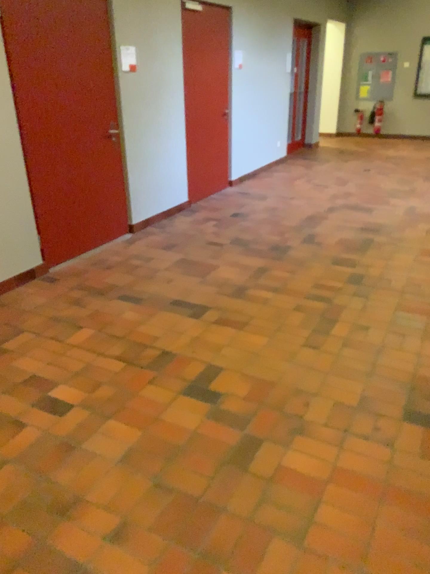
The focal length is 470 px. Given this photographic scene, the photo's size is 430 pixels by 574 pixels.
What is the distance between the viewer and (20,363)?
106 inches

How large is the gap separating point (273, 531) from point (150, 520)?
449 mm

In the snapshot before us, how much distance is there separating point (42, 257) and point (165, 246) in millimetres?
1152

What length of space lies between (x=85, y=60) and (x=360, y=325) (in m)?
3.05

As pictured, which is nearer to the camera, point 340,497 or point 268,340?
point 340,497

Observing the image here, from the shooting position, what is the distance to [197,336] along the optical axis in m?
2.92

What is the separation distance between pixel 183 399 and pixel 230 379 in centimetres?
30

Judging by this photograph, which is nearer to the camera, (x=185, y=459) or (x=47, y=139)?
(x=185, y=459)

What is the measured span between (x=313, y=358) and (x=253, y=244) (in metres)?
1.96

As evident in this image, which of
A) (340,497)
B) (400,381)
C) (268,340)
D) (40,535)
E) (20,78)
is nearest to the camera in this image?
(40,535)

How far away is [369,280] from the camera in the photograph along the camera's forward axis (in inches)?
144

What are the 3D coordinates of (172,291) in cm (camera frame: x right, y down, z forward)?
(-31, 8, 353)

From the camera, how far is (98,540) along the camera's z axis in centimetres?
165

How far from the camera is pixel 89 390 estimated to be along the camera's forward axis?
2.44 metres

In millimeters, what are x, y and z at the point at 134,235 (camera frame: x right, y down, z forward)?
(-813, -462, 4773)

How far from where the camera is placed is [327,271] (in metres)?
3.82

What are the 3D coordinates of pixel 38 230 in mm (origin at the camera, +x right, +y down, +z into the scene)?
(-1387, -392, 3686)

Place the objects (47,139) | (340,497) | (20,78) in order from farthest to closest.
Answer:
(47,139) → (20,78) → (340,497)

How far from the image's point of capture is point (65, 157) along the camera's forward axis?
12.7ft

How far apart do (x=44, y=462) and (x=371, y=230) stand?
12.5 ft

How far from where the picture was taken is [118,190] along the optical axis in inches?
181

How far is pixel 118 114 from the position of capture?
4438mm

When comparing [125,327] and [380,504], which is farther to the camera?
[125,327]
